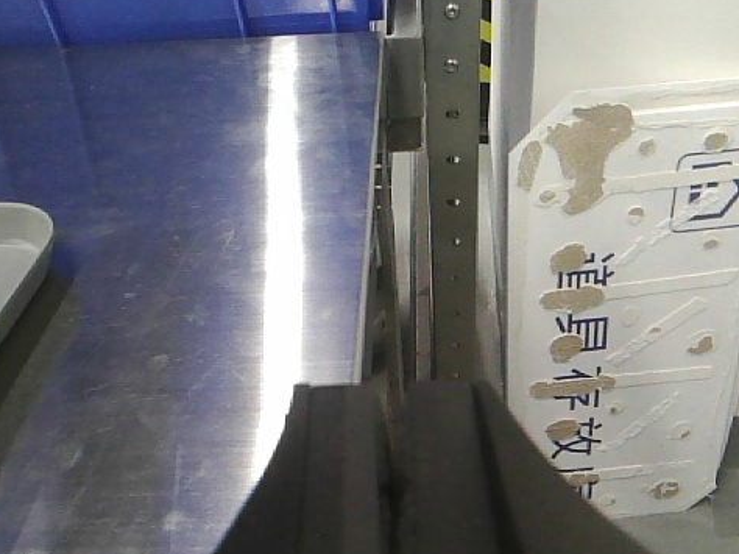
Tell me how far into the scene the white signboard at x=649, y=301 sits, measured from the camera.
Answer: 916 millimeters
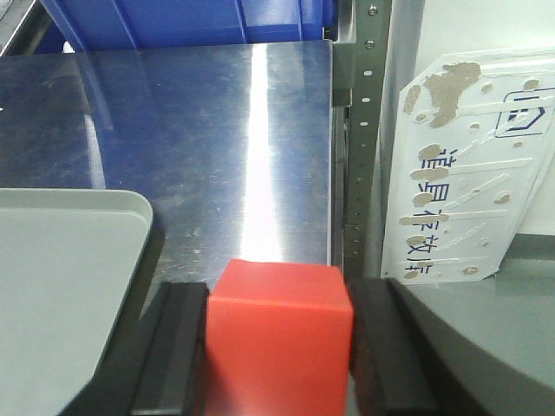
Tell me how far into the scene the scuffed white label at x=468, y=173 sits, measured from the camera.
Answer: 877 millimeters
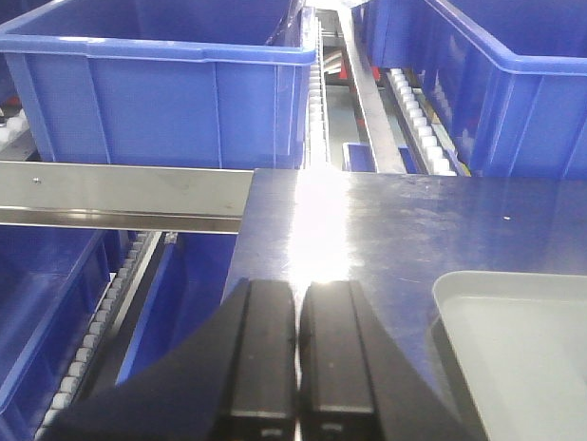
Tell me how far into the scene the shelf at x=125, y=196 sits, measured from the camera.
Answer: 590 millimeters
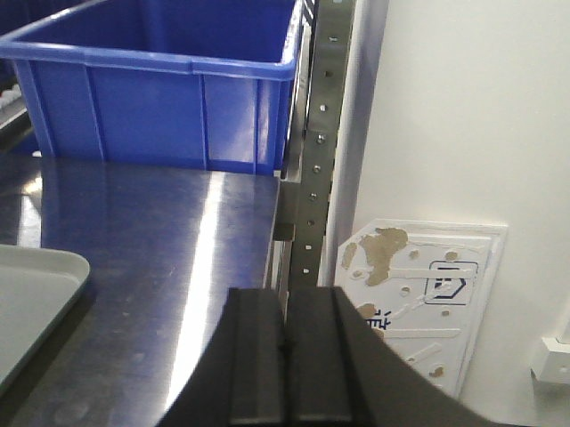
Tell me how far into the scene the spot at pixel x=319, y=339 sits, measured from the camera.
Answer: 93 millimeters
